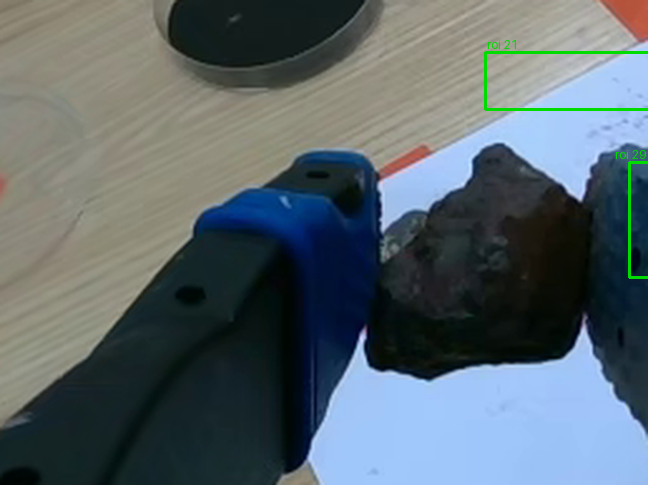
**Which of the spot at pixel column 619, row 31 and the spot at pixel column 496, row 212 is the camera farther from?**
The spot at pixel column 619, row 31.

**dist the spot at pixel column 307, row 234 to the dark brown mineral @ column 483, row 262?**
Roughly 3 cm.

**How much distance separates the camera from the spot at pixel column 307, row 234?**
Roughly 12 cm.

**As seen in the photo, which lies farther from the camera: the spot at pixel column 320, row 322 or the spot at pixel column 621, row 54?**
The spot at pixel column 621, row 54.

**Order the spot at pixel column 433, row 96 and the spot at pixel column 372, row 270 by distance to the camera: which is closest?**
The spot at pixel column 372, row 270.

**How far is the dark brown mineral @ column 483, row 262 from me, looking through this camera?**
Roughly 14 cm.

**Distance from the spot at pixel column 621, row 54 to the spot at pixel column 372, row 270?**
Roughly 22 cm.

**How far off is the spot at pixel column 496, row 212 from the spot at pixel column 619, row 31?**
Roughly 22 cm.

